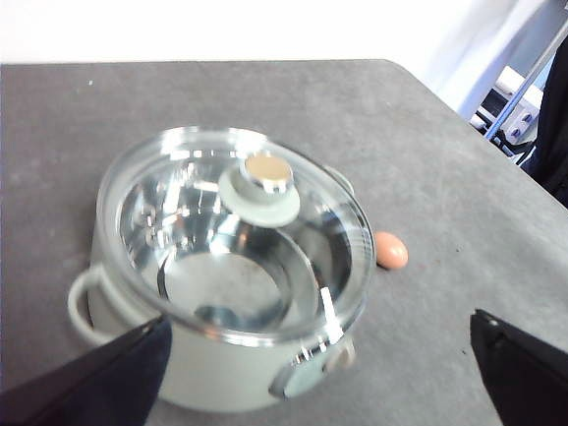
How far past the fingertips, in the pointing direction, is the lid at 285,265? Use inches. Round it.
Estimated 13 inches.
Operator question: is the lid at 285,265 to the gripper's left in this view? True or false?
True.
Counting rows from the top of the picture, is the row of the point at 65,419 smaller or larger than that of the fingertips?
The row number is larger for the point at 65,419.
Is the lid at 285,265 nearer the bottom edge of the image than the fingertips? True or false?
False.
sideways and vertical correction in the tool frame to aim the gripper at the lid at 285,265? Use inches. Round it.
Go 2 inches to the left and 5 inches down.
